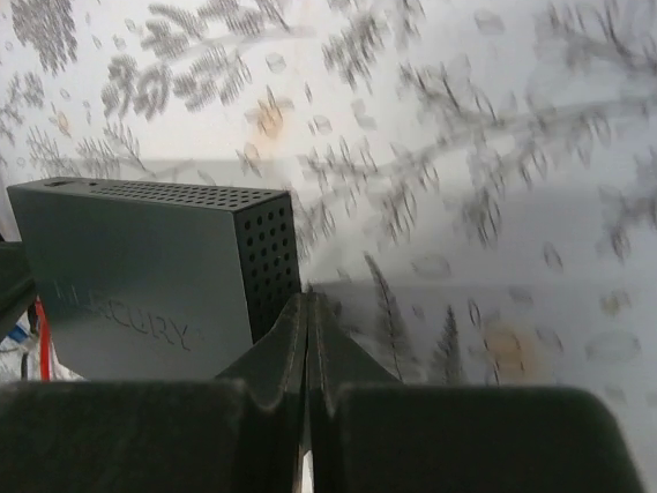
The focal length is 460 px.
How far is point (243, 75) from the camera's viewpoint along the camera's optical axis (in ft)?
0.46

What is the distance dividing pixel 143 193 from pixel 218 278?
4.6 centimetres

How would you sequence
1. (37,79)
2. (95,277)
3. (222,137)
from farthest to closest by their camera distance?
(37,79), (95,277), (222,137)

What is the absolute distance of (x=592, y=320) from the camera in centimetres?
10.5

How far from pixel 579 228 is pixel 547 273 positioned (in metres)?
0.01

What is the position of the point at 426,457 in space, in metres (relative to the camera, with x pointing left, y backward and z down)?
(-0.007, -0.031, 0.015)

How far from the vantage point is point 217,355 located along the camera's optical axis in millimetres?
150

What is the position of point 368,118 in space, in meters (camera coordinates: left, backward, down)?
(-0.011, -0.121, -0.034)

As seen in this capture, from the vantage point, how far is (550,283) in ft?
0.35

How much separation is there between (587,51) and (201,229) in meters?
0.10

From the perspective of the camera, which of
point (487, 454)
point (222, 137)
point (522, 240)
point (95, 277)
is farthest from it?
point (95, 277)

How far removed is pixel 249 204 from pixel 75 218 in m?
0.09

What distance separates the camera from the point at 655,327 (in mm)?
98

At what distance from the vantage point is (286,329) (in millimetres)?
109

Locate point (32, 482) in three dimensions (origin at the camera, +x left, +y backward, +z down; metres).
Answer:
(0.020, -0.029, 0.016)

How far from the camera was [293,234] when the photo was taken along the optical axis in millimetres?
147

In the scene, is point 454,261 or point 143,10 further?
point 143,10

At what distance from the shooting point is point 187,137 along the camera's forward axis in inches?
6.47

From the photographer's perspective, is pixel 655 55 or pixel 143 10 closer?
pixel 655 55

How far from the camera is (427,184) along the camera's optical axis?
0.12 meters

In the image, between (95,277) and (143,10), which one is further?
(95,277)

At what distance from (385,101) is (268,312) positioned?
0.07m

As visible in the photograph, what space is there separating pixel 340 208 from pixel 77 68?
142mm
